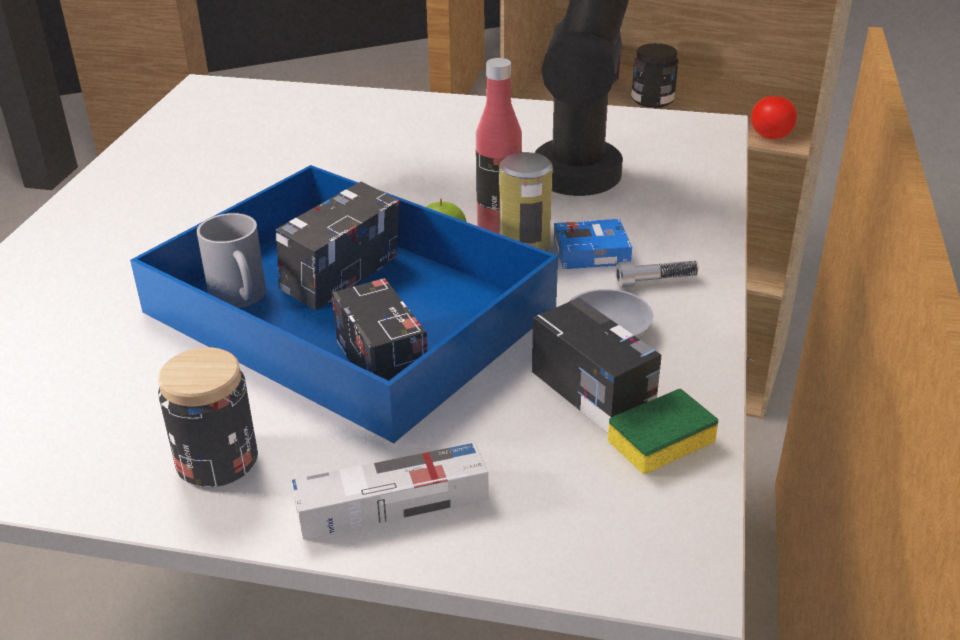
I need to know: is the box at (593,361) nearer the camera than point (430,331) is?

Yes.

What's the range from the camera to point (489,84) (m)?

About 1.32m.

Estimate the camera's range to the jar at (207,417). Report lengths in m.

About 0.98m.

Point (302,220) vs point (790,82), which is nearer the lens?

Point (302,220).

How far away from the viewer does point (381,207) sit (m)?

About 1.30m.

Say whether point (323,117) is located less than 3.2m from the camera that shot this.

Yes.

